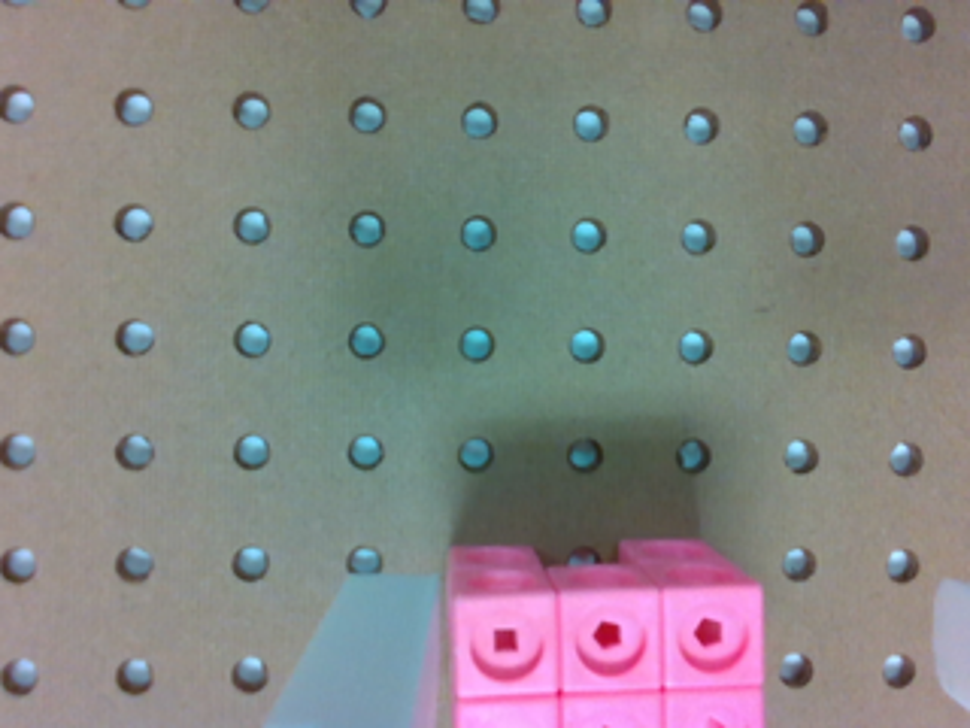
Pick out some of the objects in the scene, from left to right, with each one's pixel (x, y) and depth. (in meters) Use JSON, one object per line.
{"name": "pink plastic block", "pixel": [501, 605], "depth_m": 0.176}
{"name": "pink plastic block", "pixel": [607, 614], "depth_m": 0.177}
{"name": "pink plastic block", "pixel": [628, 550], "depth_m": 0.208}
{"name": "pink plastic block", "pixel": [713, 614], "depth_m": 0.179}

